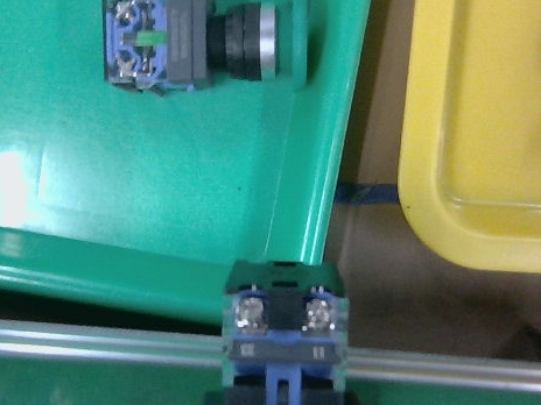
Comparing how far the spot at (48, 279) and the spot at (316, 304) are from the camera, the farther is the spot at (48, 279).
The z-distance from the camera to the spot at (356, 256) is 244 millimeters.
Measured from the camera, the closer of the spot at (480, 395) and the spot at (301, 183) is the spot at (480, 395).
